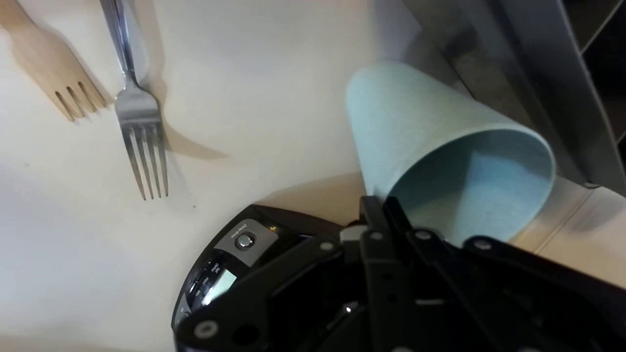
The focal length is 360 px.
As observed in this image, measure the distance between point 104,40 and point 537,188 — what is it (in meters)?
0.26

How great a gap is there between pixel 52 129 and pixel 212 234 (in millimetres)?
140

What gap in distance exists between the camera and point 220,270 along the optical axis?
0.29 m

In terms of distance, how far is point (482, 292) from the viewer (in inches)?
3.58

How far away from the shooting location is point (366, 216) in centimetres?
15.1

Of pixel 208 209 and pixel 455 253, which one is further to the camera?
pixel 208 209

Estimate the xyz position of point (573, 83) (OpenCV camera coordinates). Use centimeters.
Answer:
(12.2, -4.5, 17.0)

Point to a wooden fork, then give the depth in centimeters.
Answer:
(49, 63), 20.7 centimeters

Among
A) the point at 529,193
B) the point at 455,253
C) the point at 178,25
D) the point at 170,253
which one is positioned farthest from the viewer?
the point at 170,253

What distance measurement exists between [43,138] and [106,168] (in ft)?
0.13

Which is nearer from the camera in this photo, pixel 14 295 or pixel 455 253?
pixel 455 253

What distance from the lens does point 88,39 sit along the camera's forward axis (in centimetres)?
21.0

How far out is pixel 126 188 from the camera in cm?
26.0

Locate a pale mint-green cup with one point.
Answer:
(415,110)

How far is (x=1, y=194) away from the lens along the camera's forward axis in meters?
0.23

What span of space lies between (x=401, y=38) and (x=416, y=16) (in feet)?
0.11

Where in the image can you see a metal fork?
(139, 110)

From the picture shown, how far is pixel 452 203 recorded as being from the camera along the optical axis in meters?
0.22

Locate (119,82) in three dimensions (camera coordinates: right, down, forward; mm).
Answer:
(-124, -61, 227)

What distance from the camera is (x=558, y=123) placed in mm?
214
